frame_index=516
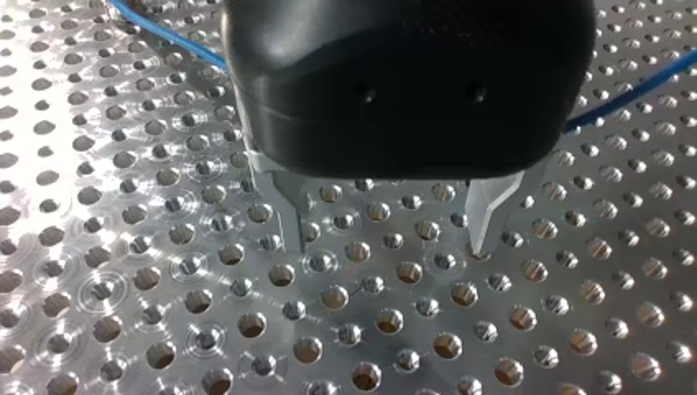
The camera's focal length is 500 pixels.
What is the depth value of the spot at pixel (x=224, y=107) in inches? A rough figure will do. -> Roughly 9 in
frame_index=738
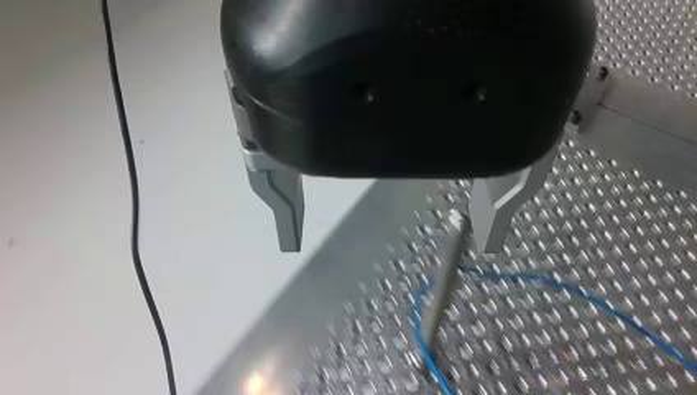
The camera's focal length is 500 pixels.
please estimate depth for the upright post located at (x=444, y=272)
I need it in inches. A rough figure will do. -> Roughly 10 in
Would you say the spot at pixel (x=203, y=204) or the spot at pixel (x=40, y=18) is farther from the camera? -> The spot at pixel (x=40, y=18)
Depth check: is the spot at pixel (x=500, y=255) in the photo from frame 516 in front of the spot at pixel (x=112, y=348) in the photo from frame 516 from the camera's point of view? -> Nope
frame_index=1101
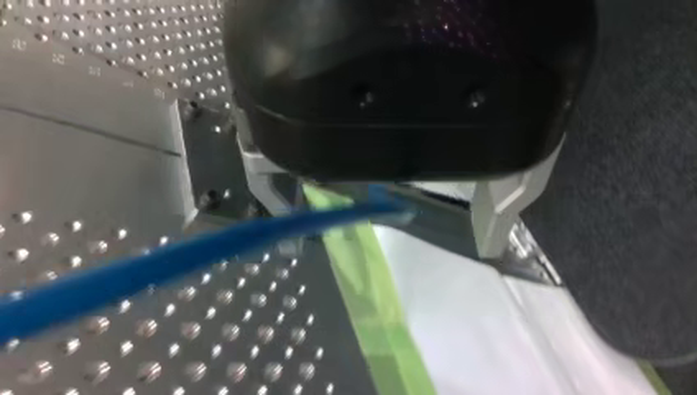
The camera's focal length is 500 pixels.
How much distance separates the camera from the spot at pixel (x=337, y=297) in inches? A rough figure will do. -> Roughly 12 in
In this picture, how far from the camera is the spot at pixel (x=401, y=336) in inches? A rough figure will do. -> Roughly 13 in
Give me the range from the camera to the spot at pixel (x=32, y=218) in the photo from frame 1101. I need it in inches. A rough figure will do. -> Roughly 8 in
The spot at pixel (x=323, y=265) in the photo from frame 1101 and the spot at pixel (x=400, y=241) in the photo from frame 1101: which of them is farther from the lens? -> The spot at pixel (x=400, y=241) in the photo from frame 1101
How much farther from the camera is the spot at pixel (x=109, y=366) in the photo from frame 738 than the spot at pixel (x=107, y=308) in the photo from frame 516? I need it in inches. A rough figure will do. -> 7 in
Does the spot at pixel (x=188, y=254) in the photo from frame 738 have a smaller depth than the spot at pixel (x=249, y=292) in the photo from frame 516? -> Nope
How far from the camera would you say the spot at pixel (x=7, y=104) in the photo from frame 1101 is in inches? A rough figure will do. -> Roughly 10 in
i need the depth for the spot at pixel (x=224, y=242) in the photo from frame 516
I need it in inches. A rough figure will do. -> Roughly 7 in
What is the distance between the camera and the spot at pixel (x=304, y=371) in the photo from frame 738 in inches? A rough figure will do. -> Roughly 13 in
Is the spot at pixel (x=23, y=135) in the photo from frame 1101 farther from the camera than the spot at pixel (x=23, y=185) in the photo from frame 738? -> Nope
